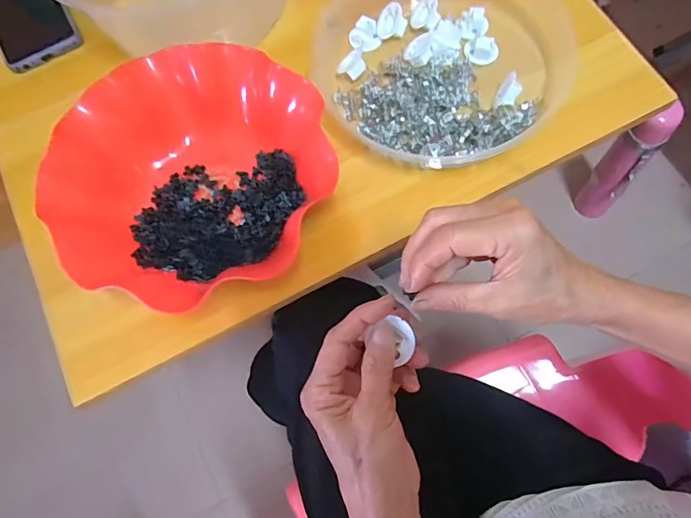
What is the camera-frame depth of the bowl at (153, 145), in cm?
38.8
